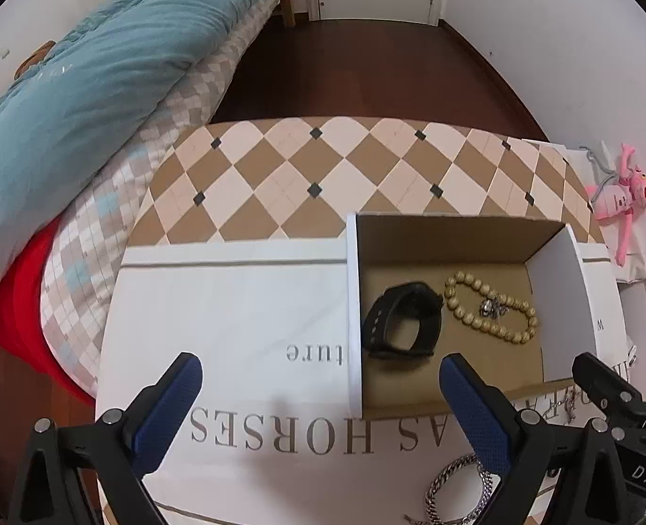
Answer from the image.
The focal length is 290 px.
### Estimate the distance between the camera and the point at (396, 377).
194mm

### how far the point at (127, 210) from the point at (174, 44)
250mm

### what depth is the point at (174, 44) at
281mm

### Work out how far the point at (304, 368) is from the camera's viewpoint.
202mm

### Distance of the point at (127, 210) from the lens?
276mm

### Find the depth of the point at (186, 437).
179mm

